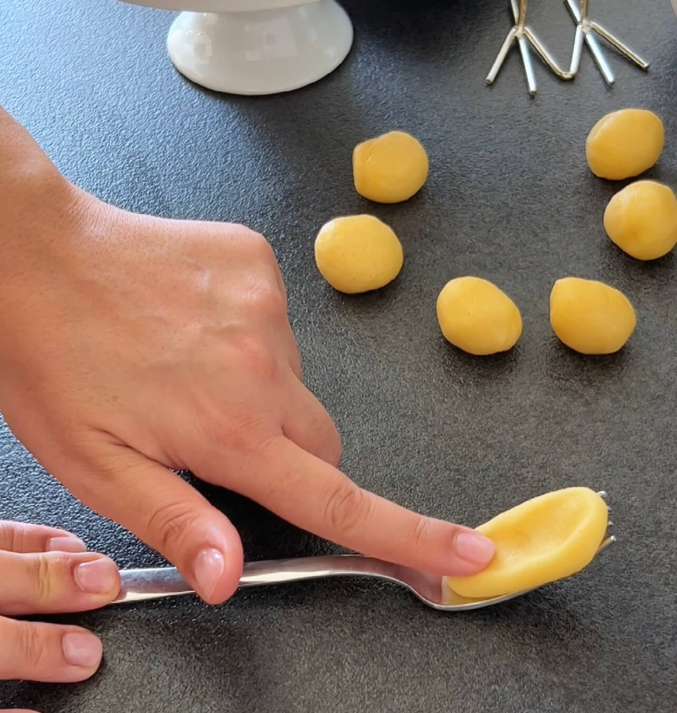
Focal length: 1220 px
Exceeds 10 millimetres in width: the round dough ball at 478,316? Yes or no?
Yes.
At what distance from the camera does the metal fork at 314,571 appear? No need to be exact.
About 35 centimetres.
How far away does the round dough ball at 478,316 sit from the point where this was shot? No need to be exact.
About 40 centimetres.
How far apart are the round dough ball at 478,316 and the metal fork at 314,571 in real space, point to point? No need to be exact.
About 10 centimetres.
